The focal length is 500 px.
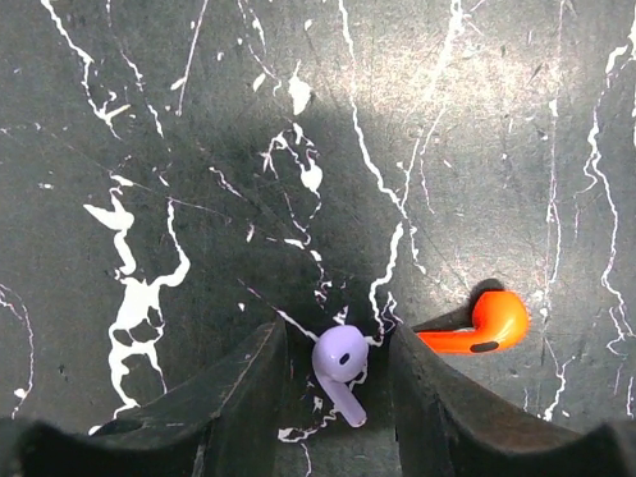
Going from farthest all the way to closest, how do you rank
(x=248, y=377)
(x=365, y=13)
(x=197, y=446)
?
1. (x=365, y=13)
2. (x=248, y=377)
3. (x=197, y=446)

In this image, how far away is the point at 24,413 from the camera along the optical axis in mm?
157

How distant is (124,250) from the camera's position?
146 mm

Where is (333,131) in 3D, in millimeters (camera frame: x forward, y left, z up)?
(139, -4, 29)

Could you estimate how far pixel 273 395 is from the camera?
120 millimetres

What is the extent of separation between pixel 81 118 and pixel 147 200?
0.027 m

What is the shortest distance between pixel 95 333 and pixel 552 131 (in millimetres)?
144

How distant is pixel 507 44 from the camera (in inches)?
5.25

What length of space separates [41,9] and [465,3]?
0.358 feet

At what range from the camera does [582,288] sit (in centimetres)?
14.5

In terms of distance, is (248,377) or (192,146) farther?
(192,146)

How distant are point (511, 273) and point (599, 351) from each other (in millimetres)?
39

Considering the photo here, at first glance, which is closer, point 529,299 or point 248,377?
point 248,377

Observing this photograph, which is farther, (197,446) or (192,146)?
(192,146)

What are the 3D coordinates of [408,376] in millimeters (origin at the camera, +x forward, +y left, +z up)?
(103, -19, -29)

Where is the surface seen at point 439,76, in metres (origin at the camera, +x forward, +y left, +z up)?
(0.135, -0.033, 0.043)

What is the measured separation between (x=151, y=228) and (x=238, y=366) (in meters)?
0.060

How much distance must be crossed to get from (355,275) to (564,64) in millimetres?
81

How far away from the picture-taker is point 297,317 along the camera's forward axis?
149 millimetres

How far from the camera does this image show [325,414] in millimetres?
155

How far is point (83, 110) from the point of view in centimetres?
13.9

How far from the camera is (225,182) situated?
142 millimetres

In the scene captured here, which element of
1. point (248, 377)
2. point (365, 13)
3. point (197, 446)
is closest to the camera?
point (197, 446)
